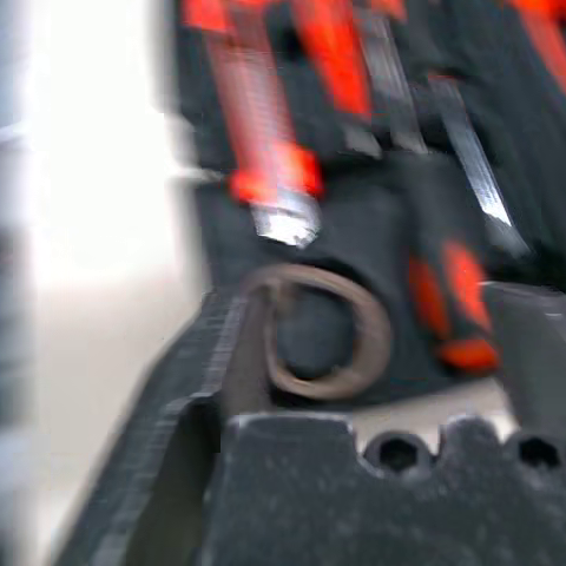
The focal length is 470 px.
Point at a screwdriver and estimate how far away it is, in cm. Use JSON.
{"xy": [448, 276], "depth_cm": 17.5}
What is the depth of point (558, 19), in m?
0.207
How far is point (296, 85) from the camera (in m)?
0.209
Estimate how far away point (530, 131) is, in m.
0.187
